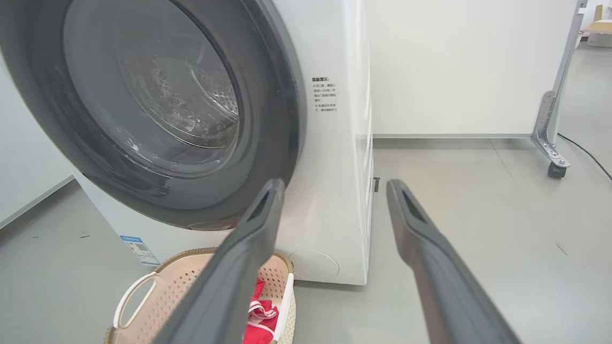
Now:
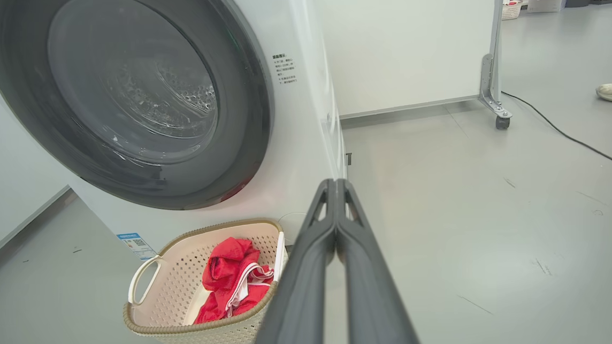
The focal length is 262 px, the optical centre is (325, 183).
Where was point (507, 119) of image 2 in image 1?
[563, 168]
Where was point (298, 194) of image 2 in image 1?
[316, 231]
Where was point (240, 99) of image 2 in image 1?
[266, 124]
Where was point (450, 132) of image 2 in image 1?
[494, 171]
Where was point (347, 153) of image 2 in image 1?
[375, 178]
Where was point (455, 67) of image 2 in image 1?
[511, 101]
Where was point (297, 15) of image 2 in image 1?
[350, 32]
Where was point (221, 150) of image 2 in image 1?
[238, 173]
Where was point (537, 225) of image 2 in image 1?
[590, 309]
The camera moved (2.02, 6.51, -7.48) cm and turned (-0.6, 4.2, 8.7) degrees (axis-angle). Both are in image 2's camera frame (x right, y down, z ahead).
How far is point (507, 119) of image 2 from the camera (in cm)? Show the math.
Same point in image 1: (563, 168)
Lens distortion: too large to triangulate
Estimated depth ≈ 91.3 cm
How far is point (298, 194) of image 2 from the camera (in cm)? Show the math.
Same point in image 1: (316, 231)
Lens distortion: small
Corrected for the turn = (316, 231) rotated by (0.6, -4.2, -8.7) degrees = (304, 231)
Parallax in y = 231 - 194 = 37 px
Pixels from centre = 231 - 183 = 48 px
Depth = (focal length × move down - pixels from centre × move ahead) / parallax = (262 × 6.51 - 48 × (-7.48)) / 37 = (1705.62 - (-359.04)) / 37 = 2064.66 / 37 = 55.8 cm
